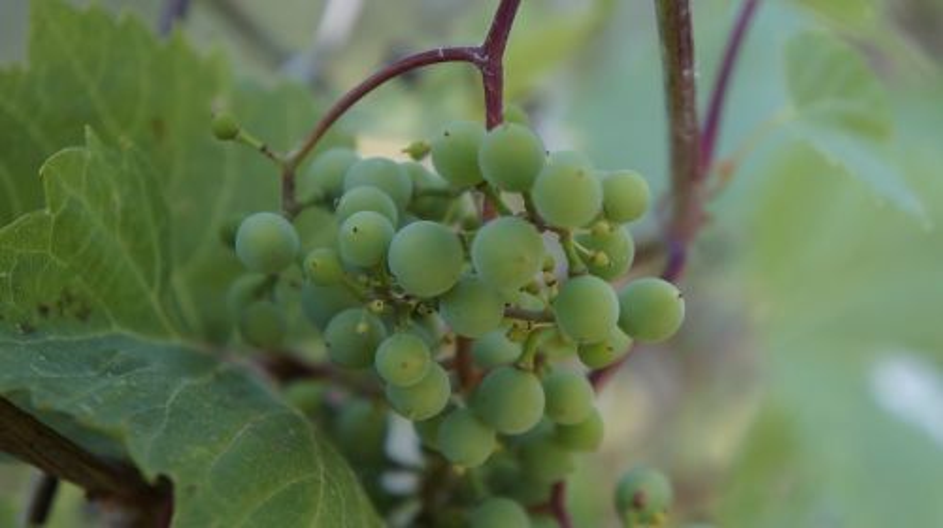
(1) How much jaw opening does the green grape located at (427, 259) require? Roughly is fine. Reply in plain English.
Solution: About 1 centimeter across.
